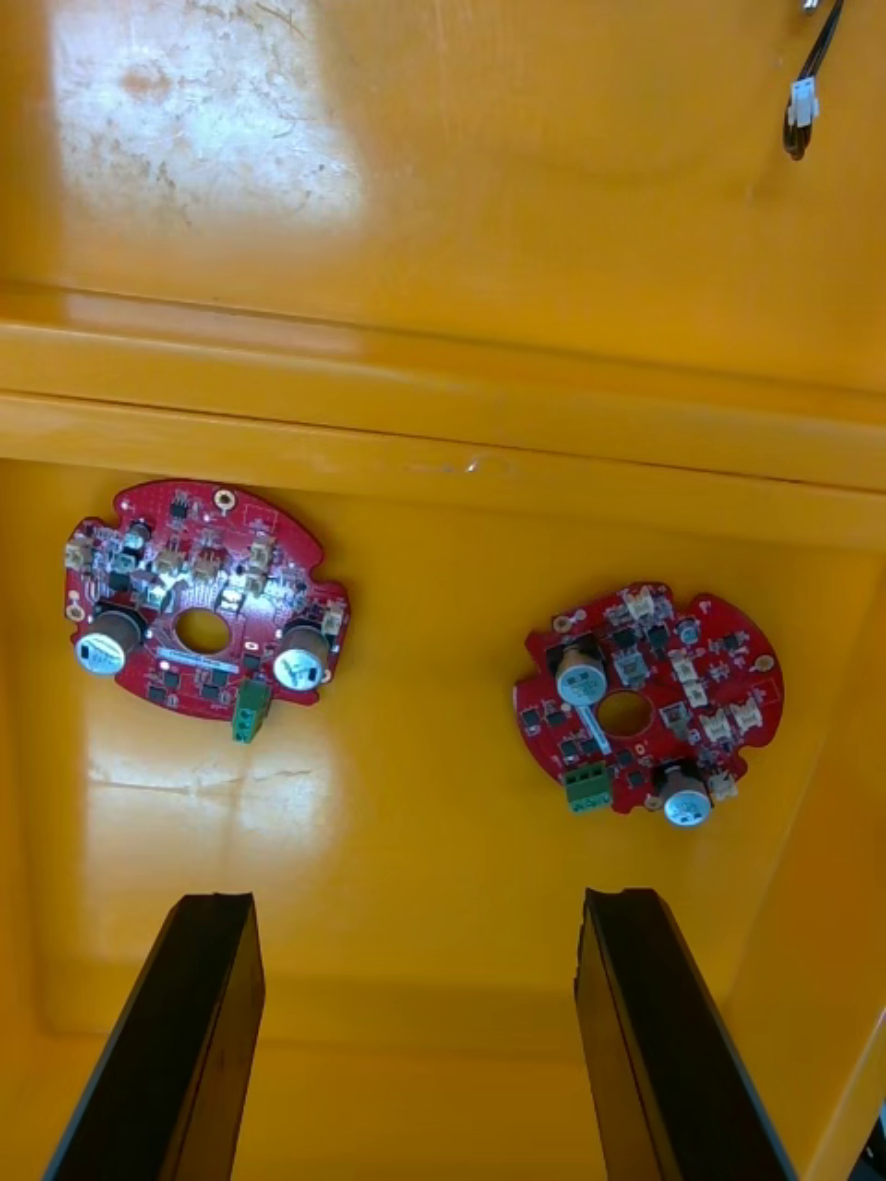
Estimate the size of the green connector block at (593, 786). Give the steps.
Actual span ~ 1.6 cm
Edges: (567, 793), (610, 782)
Span in pixels = sqrt((610 - 567)**2 + (793 - 782)**2) = 44 px
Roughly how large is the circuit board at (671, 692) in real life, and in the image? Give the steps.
Actual span ~ 9.1 cm
Edges: (515, 711), (781, 680)
Span in pixels = sqrt((781 - 515)**2 + (711 - 680)**2) = 268 px
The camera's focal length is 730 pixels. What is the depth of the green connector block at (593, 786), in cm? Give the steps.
Distance = focal length * actual span / span in pixels = 730 * 1.6 / 44 = 26.5 cm
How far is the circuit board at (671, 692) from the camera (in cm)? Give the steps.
Distance = focal length * actual span / span in pixels = 730 * 9.1 / 268 = 24.8 cm
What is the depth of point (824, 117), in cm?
20.0
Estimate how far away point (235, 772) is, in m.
0.271
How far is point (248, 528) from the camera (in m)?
0.224
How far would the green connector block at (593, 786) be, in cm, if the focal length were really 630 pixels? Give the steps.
Distance = focal length * actual span / span in pixels = 630 * 1.6 / 44 = 22.9 cm
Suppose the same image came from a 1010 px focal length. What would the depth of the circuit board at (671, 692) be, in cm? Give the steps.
Distance = focal length * actual span / span in pixels = 1010 * 9.1 / 268 = 34.3 cm
